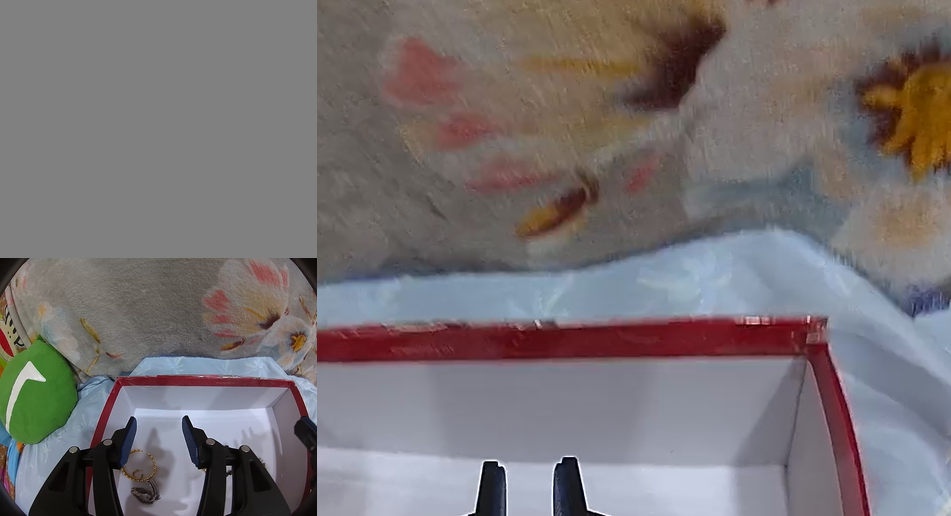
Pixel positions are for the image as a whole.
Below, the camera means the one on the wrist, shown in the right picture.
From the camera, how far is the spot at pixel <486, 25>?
21.8 cm
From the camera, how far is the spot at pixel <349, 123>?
25.4 cm
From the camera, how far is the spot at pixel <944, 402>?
21.4 cm
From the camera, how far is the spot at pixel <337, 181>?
28.0 cm
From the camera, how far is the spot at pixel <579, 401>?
22.2 cm
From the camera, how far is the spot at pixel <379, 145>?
26.4 cm
